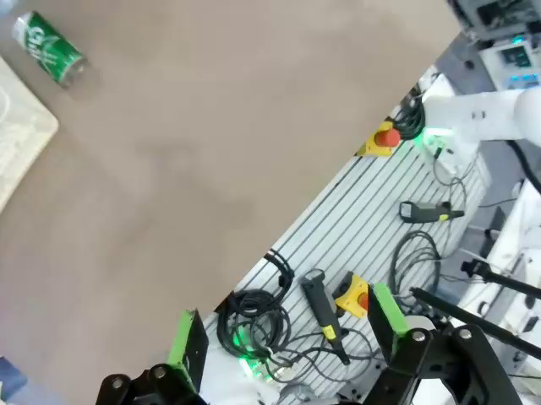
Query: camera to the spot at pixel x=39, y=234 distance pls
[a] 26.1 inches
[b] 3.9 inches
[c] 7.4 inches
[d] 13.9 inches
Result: [d]
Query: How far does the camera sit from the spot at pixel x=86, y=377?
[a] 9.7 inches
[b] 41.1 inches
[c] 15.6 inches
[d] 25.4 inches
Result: [c]
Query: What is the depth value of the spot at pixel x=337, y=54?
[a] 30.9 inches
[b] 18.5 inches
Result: [b]
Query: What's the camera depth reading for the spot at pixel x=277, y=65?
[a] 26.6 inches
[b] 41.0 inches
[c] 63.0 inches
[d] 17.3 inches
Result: [d]
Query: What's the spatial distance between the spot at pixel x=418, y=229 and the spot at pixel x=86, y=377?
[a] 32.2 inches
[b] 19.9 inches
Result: [a]
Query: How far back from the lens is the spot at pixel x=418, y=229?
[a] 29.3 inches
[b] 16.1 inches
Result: [a]
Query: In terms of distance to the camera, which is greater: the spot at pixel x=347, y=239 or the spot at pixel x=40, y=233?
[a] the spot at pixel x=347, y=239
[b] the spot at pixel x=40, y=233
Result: [a]
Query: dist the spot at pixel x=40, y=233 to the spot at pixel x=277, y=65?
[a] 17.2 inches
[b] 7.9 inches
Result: [a]
